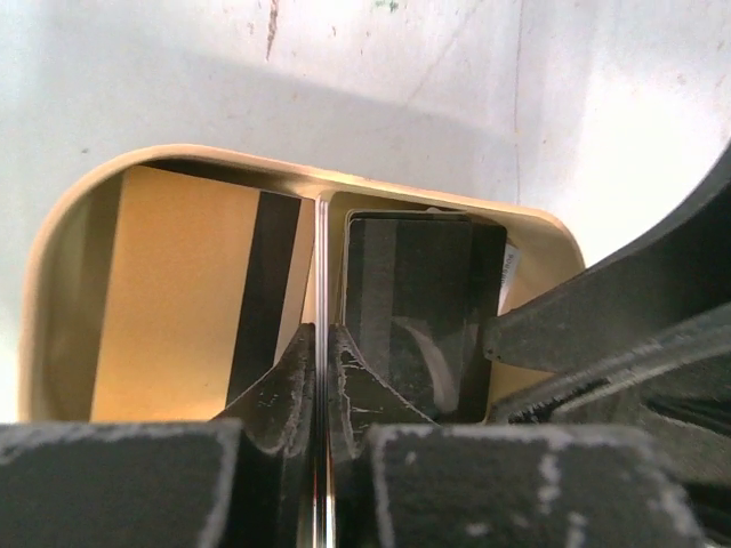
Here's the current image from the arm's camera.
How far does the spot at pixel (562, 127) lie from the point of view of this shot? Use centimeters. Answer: ~23.9 centimeters.
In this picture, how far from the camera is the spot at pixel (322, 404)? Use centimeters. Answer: ~9.0 centimeters.
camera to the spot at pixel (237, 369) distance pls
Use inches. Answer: ~5.5 inches.
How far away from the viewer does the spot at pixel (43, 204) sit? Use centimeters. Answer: ~14.0 centimeters.
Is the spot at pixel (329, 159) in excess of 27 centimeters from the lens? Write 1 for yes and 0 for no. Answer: 0
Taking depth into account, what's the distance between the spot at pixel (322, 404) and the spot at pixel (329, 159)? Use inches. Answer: ~4.5 inches.
